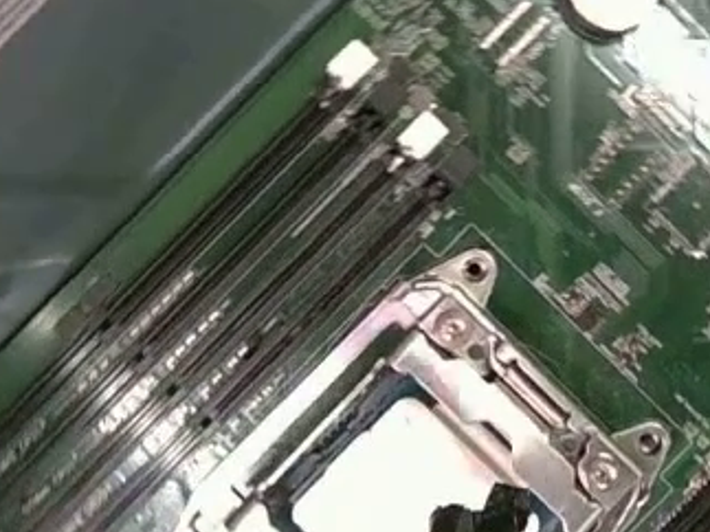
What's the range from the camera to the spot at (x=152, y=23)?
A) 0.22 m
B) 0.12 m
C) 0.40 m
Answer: B) 0.12 m
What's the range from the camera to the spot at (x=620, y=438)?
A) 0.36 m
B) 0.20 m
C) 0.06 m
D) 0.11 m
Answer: B) 0.20 m
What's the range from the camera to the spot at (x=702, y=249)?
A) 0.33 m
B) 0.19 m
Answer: B) 0.19 m
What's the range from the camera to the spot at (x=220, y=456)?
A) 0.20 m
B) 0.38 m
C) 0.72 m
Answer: A) 0.20 m
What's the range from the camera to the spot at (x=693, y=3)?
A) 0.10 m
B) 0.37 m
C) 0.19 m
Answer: C) 0.19 m
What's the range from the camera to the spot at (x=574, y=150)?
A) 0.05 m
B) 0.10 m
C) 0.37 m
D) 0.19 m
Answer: D) 0.19 m
